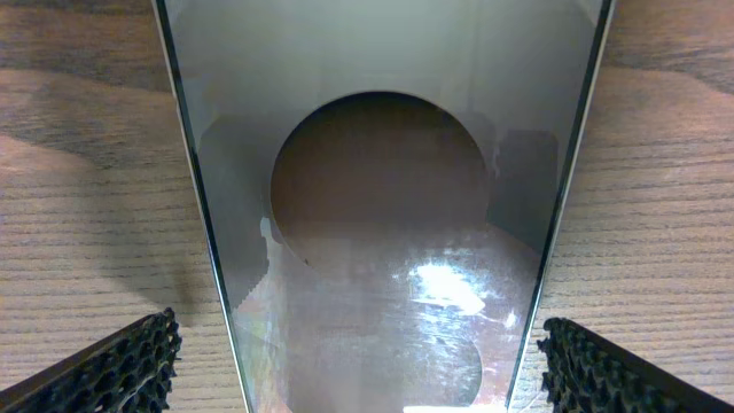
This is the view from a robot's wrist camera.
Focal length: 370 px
(1) Tell me the along-axis distance from the gripper's tips to the phone. Tell me briefly.
Solution: The gripper's remaining advance to be level with the phone is 0.6 cm.
(2) I want to point straight at the phone. In my camera view, up or down? Tell me briefly.
Solution: To face the phone head-on, the arm should shift in its camera frame up.
(3) how far left-right is the phone relative to the hand
Tell me briefly.
Solution: Laterally, the phone lies away from the gripper tips by 0.4 cm right.
